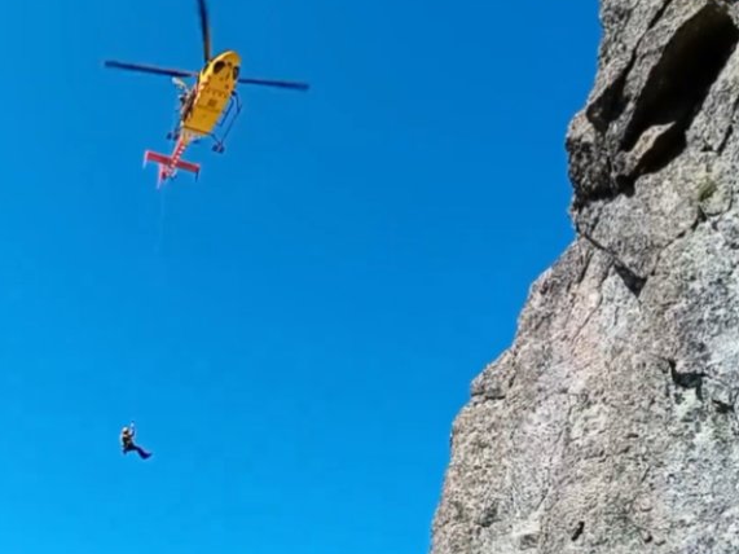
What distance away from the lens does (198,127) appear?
3883cm

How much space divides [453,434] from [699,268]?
680 centimetres

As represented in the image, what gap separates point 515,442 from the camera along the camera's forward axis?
18.2 metres

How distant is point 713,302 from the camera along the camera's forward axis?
14648 mm

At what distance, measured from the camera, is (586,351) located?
17473 mm

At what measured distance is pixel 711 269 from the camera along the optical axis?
49.0ft

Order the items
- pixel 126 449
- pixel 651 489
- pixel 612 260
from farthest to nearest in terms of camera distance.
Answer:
pixel 126 449, pixel 612 260, pixel 651 489

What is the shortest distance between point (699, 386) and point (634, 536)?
2.32 m

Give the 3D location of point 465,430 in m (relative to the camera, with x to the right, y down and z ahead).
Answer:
(1.88, 3.01, 19.89)

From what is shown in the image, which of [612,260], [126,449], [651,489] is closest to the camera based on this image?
[651,489]

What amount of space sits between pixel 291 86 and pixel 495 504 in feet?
76.4

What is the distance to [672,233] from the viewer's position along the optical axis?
16.1 m

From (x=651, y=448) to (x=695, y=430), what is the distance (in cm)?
76

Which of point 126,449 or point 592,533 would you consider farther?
point 126,449

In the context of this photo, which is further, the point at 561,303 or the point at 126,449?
the point at 126,449

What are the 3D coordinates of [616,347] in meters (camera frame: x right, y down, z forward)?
(4.04, 1.15, 16.65)

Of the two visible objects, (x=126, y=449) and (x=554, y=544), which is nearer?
(x=554, y=544)

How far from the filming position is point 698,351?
47.9 ft

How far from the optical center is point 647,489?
14556 millimetres

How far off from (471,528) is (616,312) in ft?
15.2

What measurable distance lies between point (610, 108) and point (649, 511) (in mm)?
7704

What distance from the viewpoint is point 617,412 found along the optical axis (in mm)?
15812

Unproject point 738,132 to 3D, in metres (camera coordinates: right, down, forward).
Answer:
(5.65, -2.21, 15.65)
